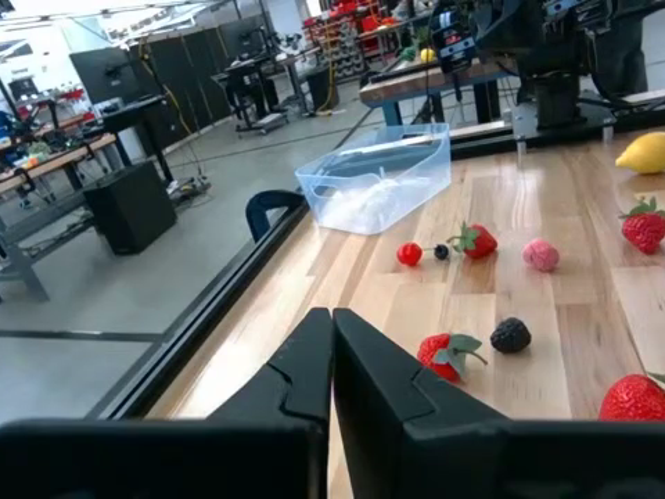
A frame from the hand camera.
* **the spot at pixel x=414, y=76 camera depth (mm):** 1082
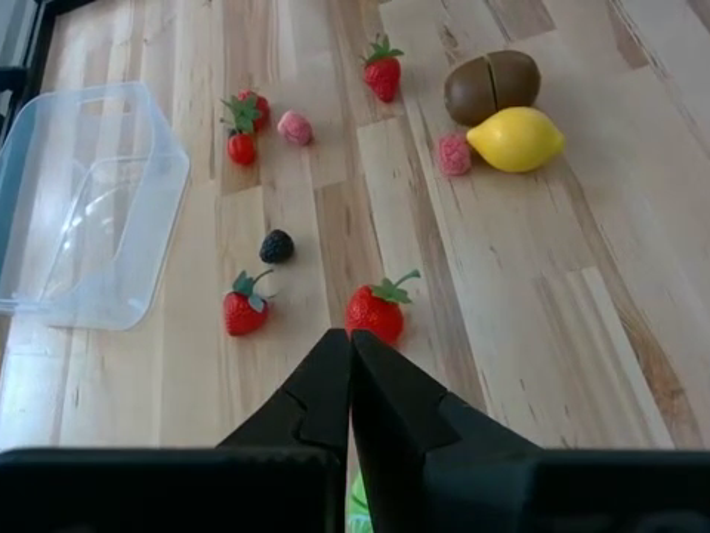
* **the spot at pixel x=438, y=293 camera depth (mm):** 320
